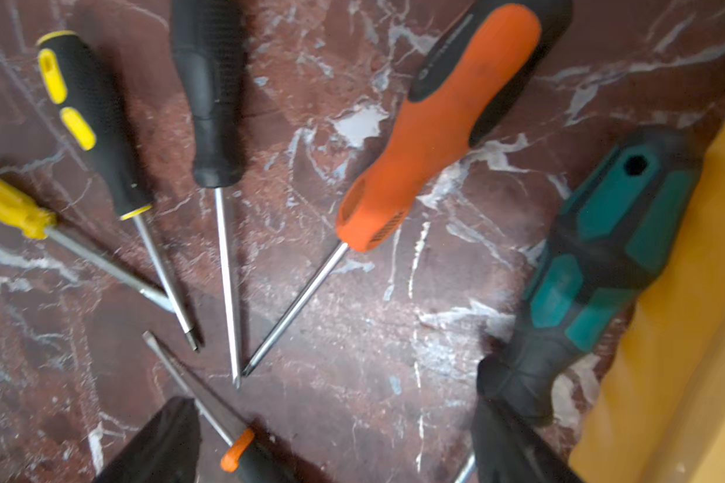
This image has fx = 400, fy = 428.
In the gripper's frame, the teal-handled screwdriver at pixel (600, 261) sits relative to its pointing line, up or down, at 1.9 cm up.
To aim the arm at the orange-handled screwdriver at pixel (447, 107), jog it 3.2 cm right and 5.5 cm up.
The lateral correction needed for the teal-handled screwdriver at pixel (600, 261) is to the right.
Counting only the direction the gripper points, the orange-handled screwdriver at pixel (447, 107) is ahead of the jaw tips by 5.1 cm.
